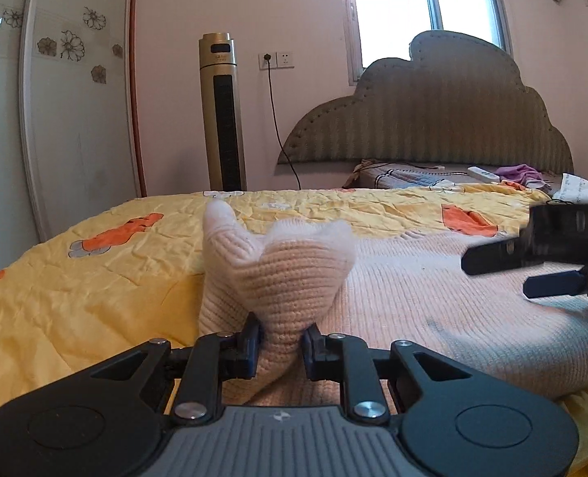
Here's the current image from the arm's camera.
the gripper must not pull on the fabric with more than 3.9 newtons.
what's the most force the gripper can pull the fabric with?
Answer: it can pull with at most 3.9 newtons.
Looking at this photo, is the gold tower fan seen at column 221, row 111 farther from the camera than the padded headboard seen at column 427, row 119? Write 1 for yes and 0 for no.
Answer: 0
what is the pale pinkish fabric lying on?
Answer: it's lying on the yellow bedspread.
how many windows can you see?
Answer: there is one window in view.
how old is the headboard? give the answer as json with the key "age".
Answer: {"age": "can't tell from the photo"}
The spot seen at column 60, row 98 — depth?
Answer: 756 mm.
